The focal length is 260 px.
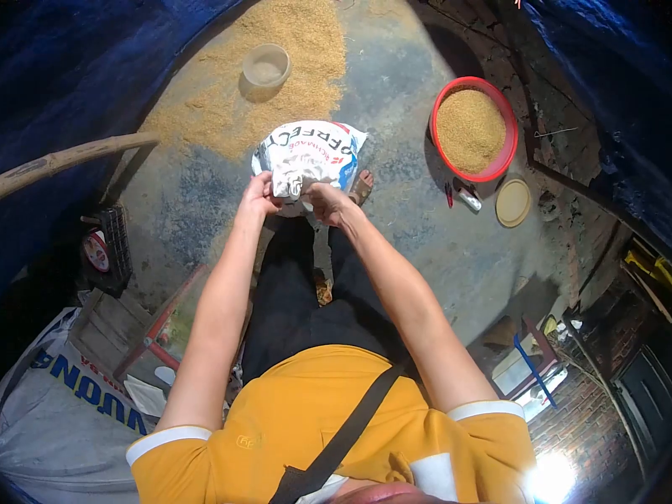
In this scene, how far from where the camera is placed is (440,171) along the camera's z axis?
1086 mm

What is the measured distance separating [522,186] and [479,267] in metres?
0.529

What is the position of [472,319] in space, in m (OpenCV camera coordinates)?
(0.903, 0.441, 1.496)

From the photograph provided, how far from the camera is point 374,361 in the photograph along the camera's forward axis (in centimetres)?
33.2

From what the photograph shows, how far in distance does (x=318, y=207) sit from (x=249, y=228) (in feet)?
0.499

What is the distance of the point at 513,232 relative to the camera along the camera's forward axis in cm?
125.5

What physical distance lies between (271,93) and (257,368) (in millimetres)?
953

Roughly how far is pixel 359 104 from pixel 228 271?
34.98 inches

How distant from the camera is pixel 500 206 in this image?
1.160 m

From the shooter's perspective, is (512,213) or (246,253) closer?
(246,253)

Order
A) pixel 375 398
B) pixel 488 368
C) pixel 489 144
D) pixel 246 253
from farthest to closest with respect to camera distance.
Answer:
pixel 488 368
pixel 489 144
pixel 246 253
pixel 375 398

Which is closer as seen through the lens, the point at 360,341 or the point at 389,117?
the point at 360,341

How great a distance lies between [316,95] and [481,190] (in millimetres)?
888

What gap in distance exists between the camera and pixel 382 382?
0.892ft

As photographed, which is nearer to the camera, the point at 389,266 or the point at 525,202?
the point at 389,266

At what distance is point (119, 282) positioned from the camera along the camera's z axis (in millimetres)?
1124

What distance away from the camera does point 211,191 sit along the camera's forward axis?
3.454ft

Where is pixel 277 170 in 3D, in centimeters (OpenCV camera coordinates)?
(-10.8, -15.2, 45.8)

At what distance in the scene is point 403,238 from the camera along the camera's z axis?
1.225 meters

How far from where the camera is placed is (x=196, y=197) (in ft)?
3.497

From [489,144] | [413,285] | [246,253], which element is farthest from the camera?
[489,144]

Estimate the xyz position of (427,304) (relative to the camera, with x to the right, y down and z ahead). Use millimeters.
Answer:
(123, 70, 327)

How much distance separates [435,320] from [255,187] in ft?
1.237
